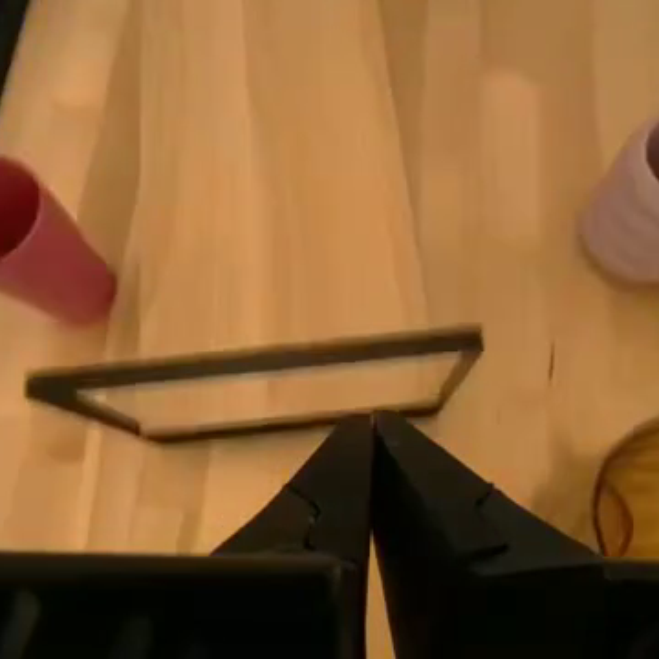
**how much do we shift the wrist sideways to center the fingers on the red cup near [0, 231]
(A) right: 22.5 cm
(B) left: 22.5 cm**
B

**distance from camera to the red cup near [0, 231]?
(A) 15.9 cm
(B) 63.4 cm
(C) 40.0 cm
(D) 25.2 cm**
C

